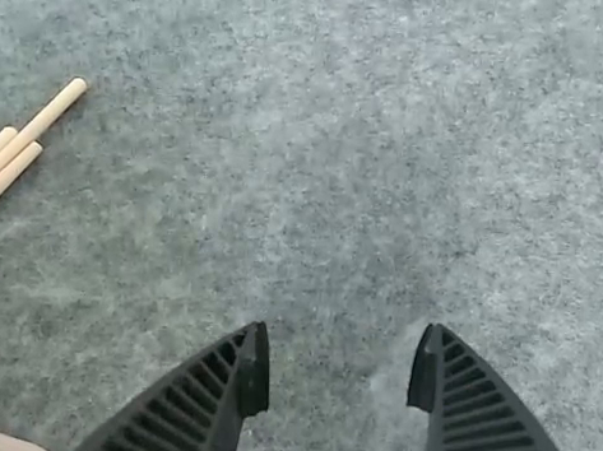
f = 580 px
**Is it the case that the surface at (565, 59) is closer to the camera than the surface at (311, 375)?
Options: No | Yes**
No

**Is it the case that the surface at (240, 194) is closer to the camera than the surface at (74, 379)?
Options: Yes | No**
No

**What is the depth value of the surface at (297, 272)?
Options: 200 mm | 98 mm**
200 mm

**What distance is the surface at (73, 266) from the camera at?
Options: 198 mm | 390 mm**
198 mm

**the depth at the surface at (58, 307)?
Options: 105 mm | 57 mm | 192 mm**
192 mm

**Could you tell me how far apart the surface at (58, 307) and the surface at (297, 272) really are?
Options: 43 mm | 155 mm | 22 mm | 81 mm**
81 mm

